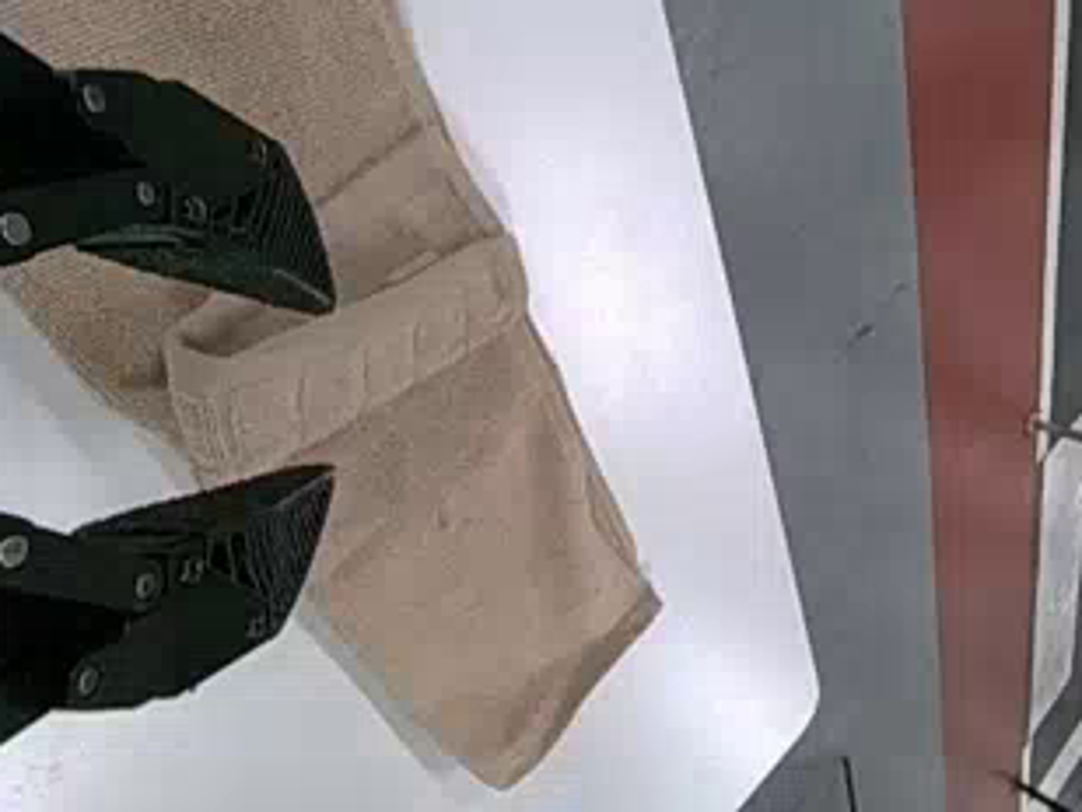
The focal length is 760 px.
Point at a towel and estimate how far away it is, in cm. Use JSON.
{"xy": [477, 586], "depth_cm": 42.1}
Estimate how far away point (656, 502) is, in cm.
50.8
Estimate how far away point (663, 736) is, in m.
0.591
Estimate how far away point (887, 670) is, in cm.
283.6
